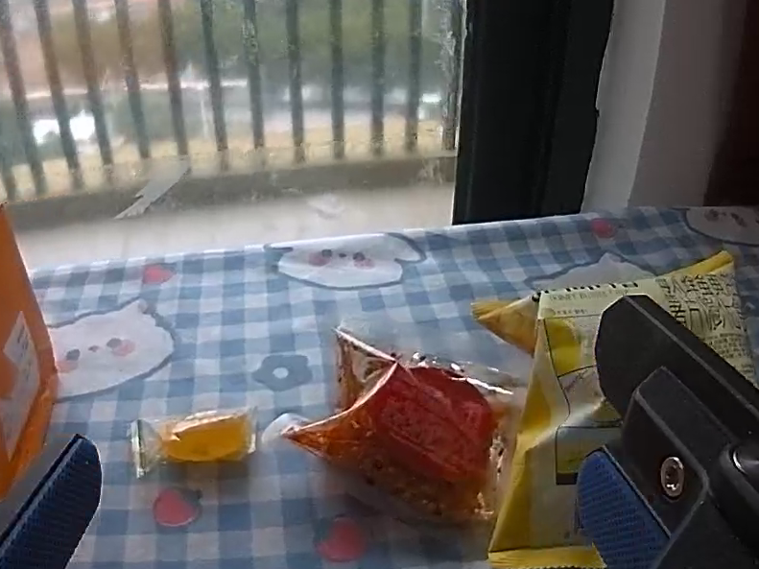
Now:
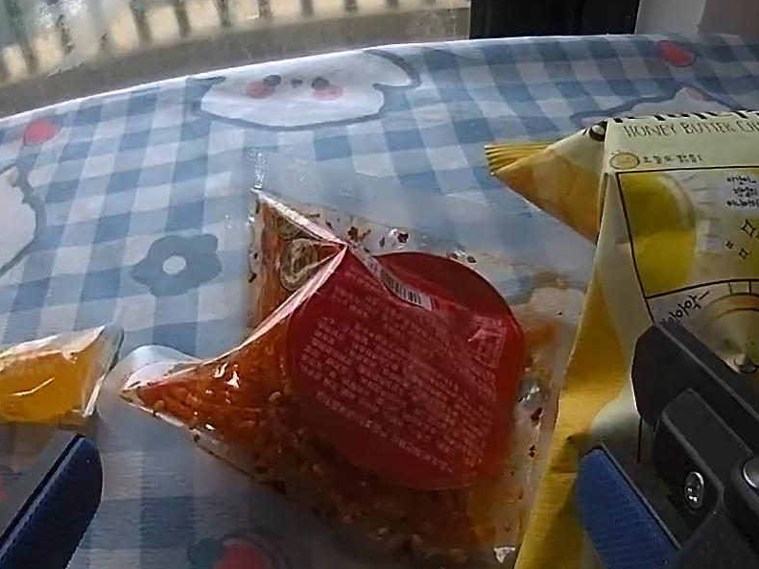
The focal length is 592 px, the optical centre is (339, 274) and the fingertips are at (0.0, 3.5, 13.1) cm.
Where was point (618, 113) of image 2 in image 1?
[554, 279]
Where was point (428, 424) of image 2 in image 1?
[446, 449]
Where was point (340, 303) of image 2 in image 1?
[397, 390]
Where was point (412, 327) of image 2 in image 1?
[434, 404]
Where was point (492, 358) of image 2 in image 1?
[475, 422]
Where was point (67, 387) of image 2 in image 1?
[235, 438]
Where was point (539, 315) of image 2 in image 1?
[501, 402]
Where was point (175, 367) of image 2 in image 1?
[308, 423]
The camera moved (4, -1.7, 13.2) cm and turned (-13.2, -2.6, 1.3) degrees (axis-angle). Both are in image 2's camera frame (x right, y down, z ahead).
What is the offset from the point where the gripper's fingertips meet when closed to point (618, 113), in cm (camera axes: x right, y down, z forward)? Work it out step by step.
Match in image 1: (554, 279)
Lens distortion: too large to triangulate
Depth by eye ≈ 24.2 cm
Right of the camera ≈ 12.7 cm
Down from the camera ≈ -7.4 cm
Offset = (right, down, depth) - fingertips = (12.7, -7.4, 24.2) - (0.0, 3.5, 13.1) = (12.7, -10.9, 11.1) cm
Is that point where the fingertips would close? no
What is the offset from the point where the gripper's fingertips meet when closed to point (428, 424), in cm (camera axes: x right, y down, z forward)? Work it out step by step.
Match in image 1: (446, 449)
Lens distortion: too large to triangulate
Depth by eye ≈ 13.5 cm
Right of the camera = (x - centre x) · depth / focal length = (428 - 339) · 13.5 / 592 = 2.0 cm
Down from the camera = (y - centre y) · depth / focal length = (424 - 274) · 13.5 / 592 = 3.4 cm
Offset = (right, down, depth) - fingertips = (2.0, 3.4, 13.5) - (0.0, 3.5, 13.1) = (2.0, -0.1, 0.4) cm
Is that point where the fingertips would close? maybe
